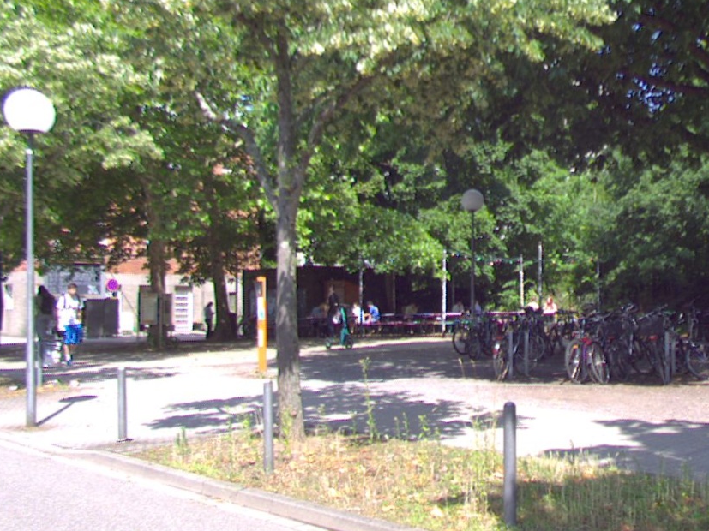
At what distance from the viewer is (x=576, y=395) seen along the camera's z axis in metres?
11.7

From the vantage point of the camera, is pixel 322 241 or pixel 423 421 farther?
pixel 322 241

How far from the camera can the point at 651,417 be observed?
9.23m

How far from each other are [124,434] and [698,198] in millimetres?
19714

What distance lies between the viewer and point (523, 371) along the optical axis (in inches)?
595

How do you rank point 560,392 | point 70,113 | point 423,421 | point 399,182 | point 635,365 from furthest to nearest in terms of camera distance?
1. point 399,182
2. point 70,113
3. point 635,365
4. point 560,392
5. point 423,421

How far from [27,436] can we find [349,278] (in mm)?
29557

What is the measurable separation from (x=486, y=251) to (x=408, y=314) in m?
4.01

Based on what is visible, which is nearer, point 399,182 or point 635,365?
point 635,365

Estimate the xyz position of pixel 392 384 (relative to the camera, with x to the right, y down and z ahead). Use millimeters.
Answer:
(658, 1914, 14157)

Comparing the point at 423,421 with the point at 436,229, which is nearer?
the point at 423,421

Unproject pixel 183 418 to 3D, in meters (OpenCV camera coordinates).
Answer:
(-2.10, 1.89, 11.26)

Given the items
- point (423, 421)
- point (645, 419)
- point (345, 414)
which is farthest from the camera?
point (345, 414)

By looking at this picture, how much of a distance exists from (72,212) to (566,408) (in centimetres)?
1963

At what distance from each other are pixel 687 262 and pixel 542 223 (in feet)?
20.7

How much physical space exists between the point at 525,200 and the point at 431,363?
55.0ft

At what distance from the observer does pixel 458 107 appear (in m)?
8.05

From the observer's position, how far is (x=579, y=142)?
16.8 metres

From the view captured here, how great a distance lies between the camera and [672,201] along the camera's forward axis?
25.7 metres

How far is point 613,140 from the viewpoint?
60.8ft

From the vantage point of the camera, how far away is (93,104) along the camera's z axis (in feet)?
51.5

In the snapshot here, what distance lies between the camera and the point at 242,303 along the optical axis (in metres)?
43.0

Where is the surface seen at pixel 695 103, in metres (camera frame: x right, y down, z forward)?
(5.70, -2.66, 13.66)
